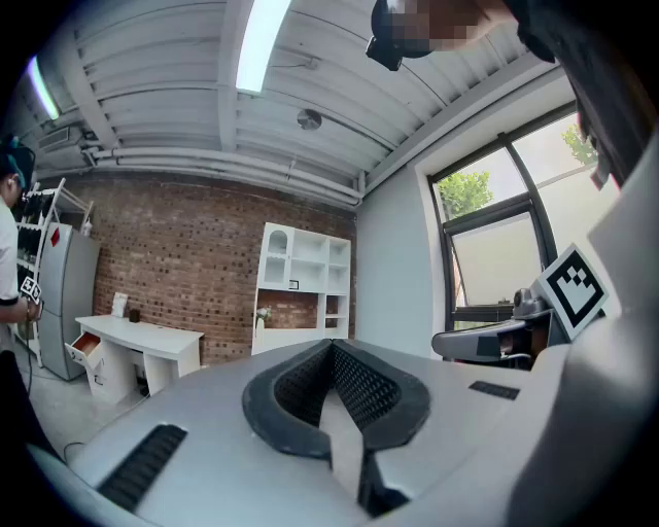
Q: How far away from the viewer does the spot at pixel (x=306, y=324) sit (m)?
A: approximately 1.722 meters
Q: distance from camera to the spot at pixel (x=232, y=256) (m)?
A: approximately 1.483 meters
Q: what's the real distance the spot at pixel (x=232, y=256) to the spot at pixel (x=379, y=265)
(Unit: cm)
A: approximately 163.4 centimeters
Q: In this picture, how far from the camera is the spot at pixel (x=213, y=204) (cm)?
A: approximately 145.3 centimeters
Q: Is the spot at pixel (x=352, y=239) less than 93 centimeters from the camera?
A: no
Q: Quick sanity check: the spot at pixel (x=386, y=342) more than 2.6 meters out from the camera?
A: no
